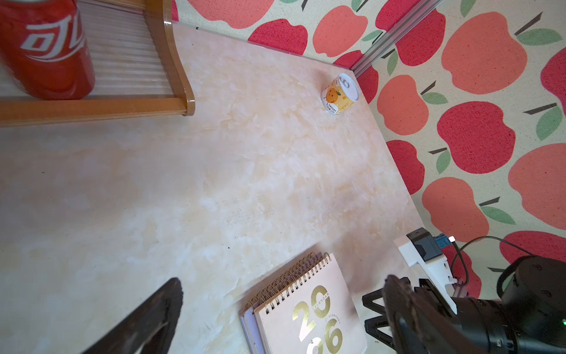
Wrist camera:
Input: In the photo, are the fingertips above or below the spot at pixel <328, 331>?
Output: above
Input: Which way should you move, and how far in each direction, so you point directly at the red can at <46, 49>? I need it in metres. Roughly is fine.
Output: 0.18 left / 0.10 up
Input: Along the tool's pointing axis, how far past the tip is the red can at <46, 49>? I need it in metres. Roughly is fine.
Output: 0.12
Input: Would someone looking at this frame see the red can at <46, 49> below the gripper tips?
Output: no
